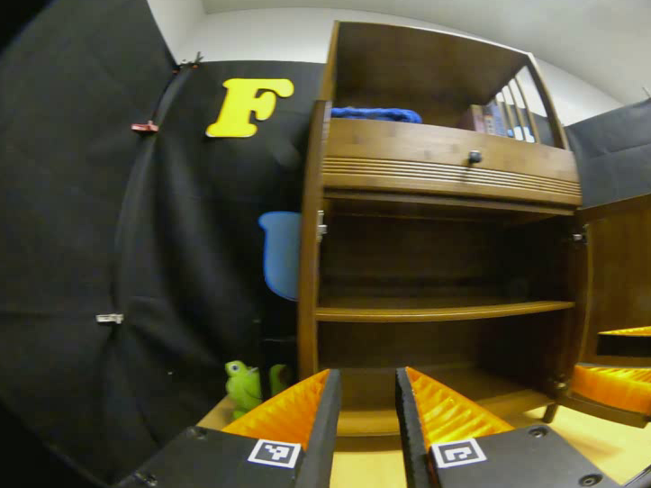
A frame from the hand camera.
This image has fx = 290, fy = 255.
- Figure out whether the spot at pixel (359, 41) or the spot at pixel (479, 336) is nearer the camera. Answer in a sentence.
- In this photo, of the spot at pixel (479, 336) and the spot at pixel (359, 41), the one closer to the camera is the spot at pixel (359, 41).
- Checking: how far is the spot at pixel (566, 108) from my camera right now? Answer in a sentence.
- Seen from the camera, the spot at pixel (566, 108) lies at a depth of 127.4 centimeters.
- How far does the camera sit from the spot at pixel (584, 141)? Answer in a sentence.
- From where the picture was taken, the spot at pixel (584, 141) is about 92.6 centimeters away.
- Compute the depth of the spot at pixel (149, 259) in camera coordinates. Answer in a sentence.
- The camera sees the spot at pixel (149, 259) at a depth of 81.9 centimeters.
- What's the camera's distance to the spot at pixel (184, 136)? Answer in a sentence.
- The depth of the spot at pixel (184, 136) is 88.1 centimeters.
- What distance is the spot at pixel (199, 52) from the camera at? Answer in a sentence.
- By my estimate, the spot at pixel (199, 52) is 95.1 centimeters from the camera.
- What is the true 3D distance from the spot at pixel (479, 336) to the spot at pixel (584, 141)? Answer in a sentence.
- Measured point to point, the spot at pixel (479, 336) and the spot at pixel (584, 141) are 124.4 centimeters apart.
